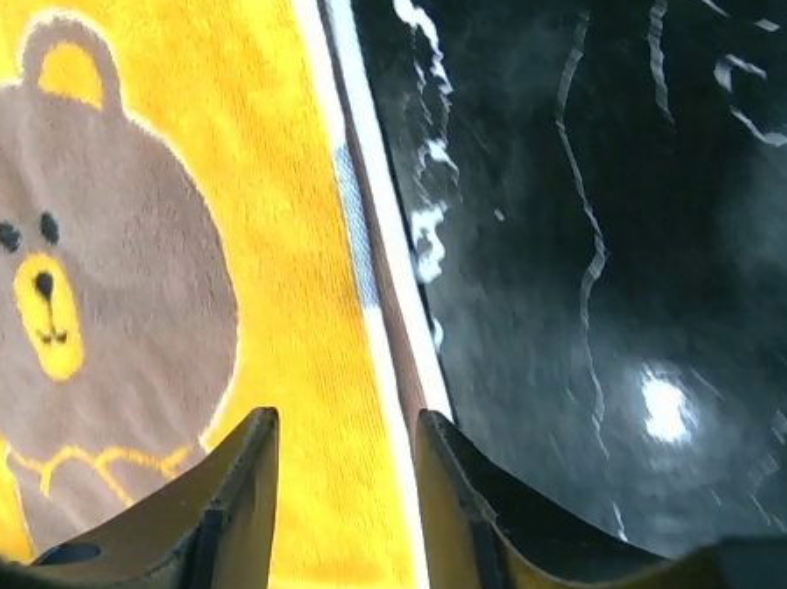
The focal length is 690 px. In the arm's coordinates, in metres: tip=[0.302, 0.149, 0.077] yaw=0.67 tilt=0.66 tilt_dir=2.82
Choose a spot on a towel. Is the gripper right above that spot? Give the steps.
Towel: pixel (69, 179)
Going straight down, the gripper lands at: (433, 334)
Error right in the picture ≈ -0.121 m
Error up in the picture ≈ 0.044 m
Picture right, in the arm's axes = (cos(yaw), sin(yaw)) = (cos(0.67), sin(0.67)) = (0.784, 0.621)
Picture up, in the arm's axes = (-sin(yaw), cos(yaw)) = (-0.621, 0.784)
Move = error right × picture right + error up × picture up = -0.121 × (0.784, 0.621) + 0.044 × (-0.621, 0.784) = (-0.122, -0.041) m
Target = tip + move = (0.302, 0.149) + (-0.122, -0.041) = (0.180, 0.108) m
Distance to move = √((-0.122)² + (-0.041)²) = 0.129 m
Lined up (within 0.02 m)? 0.129 ≥ 0.02, so no
